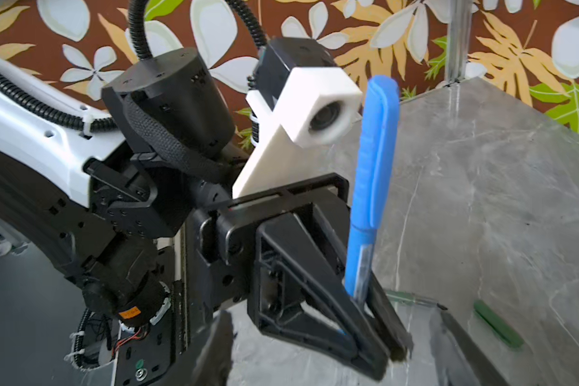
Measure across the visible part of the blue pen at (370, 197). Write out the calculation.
True size ≈ 9.5 cm
Edges: (357, 304), (385, 76)
Size in pixels = √((385 - 357)² + (304 - 76)²) = 230 px
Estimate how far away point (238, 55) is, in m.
0.646
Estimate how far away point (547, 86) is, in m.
0.647
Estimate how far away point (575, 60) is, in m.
0.578
